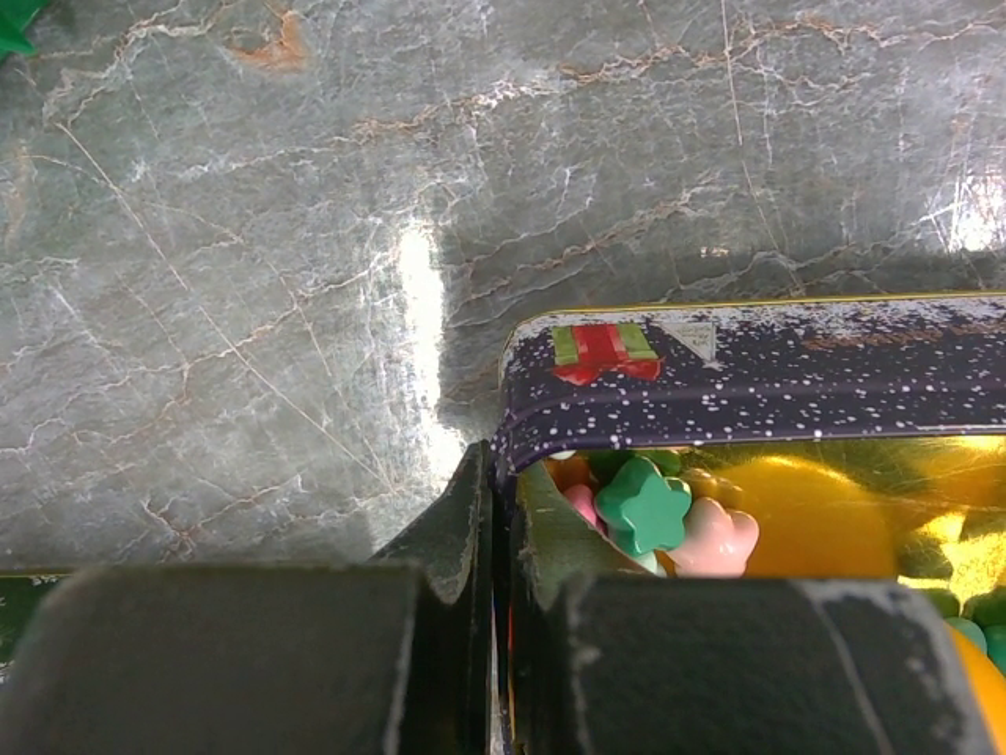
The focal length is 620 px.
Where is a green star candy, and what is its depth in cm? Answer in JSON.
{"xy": [645, 507], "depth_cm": 15.0}
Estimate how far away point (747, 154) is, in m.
0.151
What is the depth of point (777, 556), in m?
0.174
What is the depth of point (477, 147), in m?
0.151
